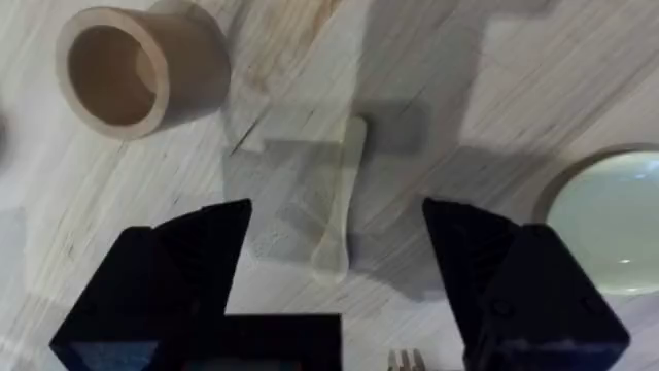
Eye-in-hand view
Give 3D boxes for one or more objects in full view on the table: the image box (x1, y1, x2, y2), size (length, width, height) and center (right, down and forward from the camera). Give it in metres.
- wooden cup: [57, 7, 231, 140], [0.058, 0.055, 0.058], [-0.089, -0.058, 0.194] m

